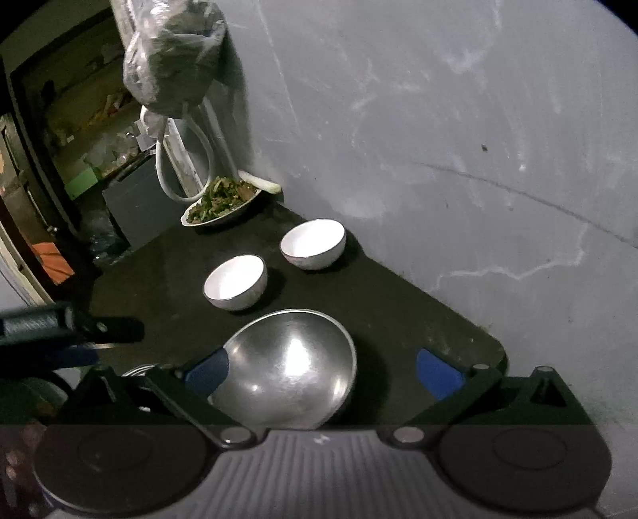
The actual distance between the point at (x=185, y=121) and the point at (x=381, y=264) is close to 68.7 centimetres.
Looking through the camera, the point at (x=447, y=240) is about 24.8 centimetres away.
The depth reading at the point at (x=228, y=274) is 39.2 centimetres.
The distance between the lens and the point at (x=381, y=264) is 36.7 centimetres.
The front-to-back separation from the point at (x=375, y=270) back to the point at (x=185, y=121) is 30.7 centimetres.
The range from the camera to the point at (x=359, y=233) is 38.6 centimetres.
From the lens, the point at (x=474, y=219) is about 20.7 centimetres away.
